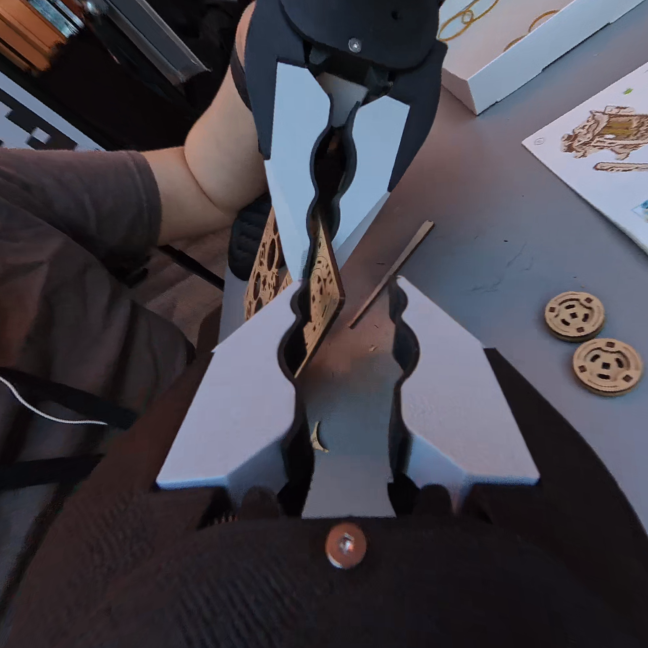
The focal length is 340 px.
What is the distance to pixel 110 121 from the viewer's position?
965mm

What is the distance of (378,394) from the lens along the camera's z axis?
0.735ft

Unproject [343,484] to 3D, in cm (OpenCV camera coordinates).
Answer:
(1.4, 9.8, 21.2)

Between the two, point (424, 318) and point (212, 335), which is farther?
point (212, 335)

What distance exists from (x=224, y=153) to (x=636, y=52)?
0.346 meters

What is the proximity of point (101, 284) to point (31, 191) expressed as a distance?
0.315 ft

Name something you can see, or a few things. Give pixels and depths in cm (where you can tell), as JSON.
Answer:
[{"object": "thin wooden strip", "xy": [390, 273]}, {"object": "plate", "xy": [322, 299], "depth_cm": 15.6}, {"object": "white box", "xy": [494, 81], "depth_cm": 25.5}]

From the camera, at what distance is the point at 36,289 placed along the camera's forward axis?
292mm

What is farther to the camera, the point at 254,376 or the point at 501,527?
the point at 254,376

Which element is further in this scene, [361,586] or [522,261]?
[522,261]

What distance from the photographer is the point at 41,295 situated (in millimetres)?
293

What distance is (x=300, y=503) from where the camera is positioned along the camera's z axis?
22.3 cm

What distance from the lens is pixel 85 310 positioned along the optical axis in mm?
316

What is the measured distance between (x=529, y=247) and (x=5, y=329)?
1.225 feet

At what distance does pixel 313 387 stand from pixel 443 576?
8.41 inches

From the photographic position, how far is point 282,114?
0.490 feet

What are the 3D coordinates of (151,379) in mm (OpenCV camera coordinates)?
(-158, 51, 334)

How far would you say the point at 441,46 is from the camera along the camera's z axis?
150mm
